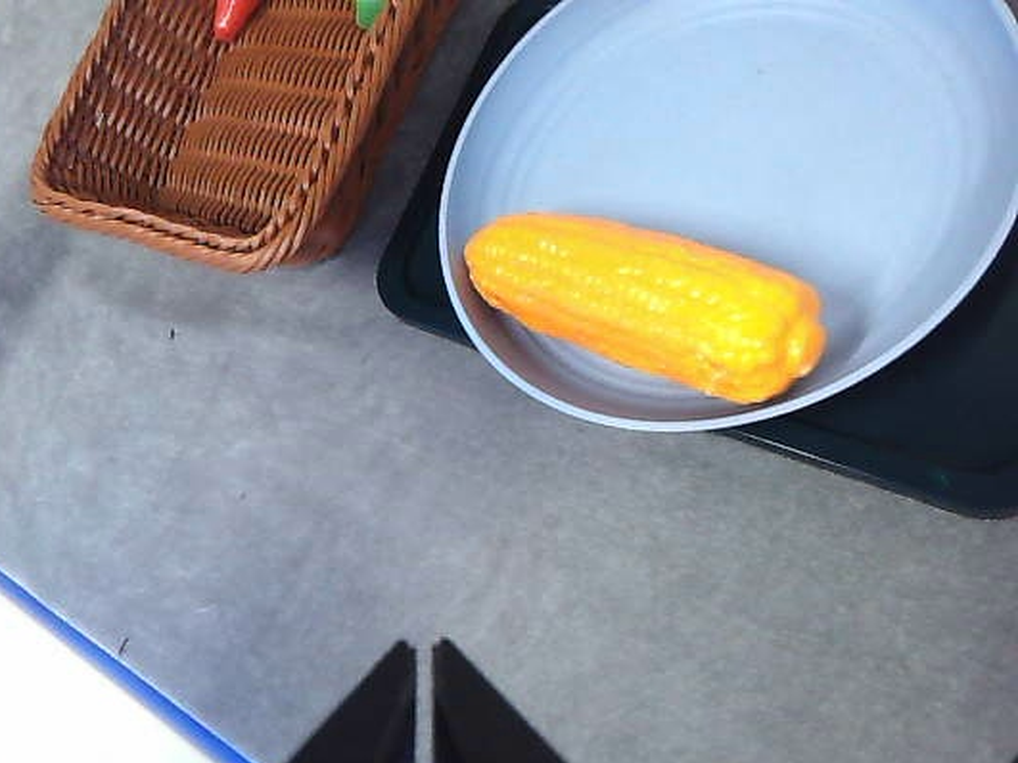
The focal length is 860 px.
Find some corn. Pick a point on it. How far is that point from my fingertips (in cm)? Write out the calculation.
Where the fingertips would meet: pixel (426, 665), depth ≈ 12.3 cm
Corn: pixel (643, 305), depth ≈ 28.2 cm
Ahead = object depth − fingertip depth = 28.2 − 12.3 = 15.9 cm
Right of the fingertips ≈ 7.2 cm
Down from the fingertips ≈ -7.9 cm
Total distance = √(ahead² + right² + down²) = √(15.9² + 7.2² + (-7.9)²) = 19.2 cm
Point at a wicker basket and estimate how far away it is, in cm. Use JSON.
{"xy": [244, 135], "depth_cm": 46.1}
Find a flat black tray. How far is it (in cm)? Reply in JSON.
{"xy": [925, 451], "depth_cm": 27.0}
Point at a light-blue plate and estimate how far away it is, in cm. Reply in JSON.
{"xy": [712, 115], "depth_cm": 33.5}
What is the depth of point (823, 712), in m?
0.268
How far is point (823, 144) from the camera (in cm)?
31.1
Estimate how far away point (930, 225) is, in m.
0.282
